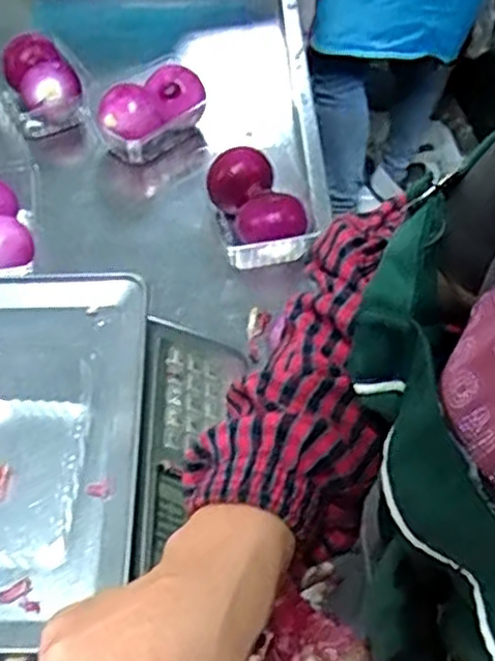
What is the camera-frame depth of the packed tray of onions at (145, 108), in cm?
91.2
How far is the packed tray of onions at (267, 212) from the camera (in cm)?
81.3
